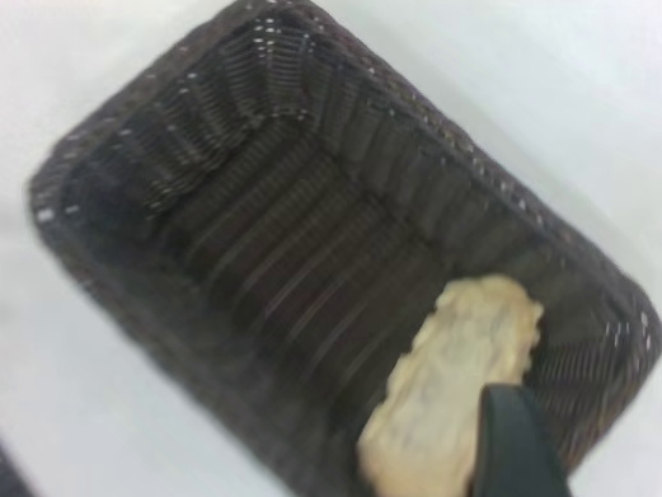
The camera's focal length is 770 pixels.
Could you tell me how far apart the point at x=61, y=31 and the point at x=590, y=188 really are (m)? -> roughly 0.37 metres
If you stretched a string from the point at x=642, y=361 straight to the point at x=169, y=243, how long would it be (m)? -> roughly 0.28 metres
If I'm looking through this camera, how far away is the point at x=169, y=243 (m)? -> roughly 0.48 metres
How far away does the point at x=320, y=51 sit from the point where this was shot (m)? -> roughly 0.42 metres
I want to know how far the point at x=304, y=286 is from the camera. Use m. -> roughly 0.47 metres
Distance of the point at x=61, y=31 from the lens (m)? -> roughly 0.53 metres
Tell me the distance from the viewpoint to the point at x=590, y=188. Use m. -> roughly 0.50 metres
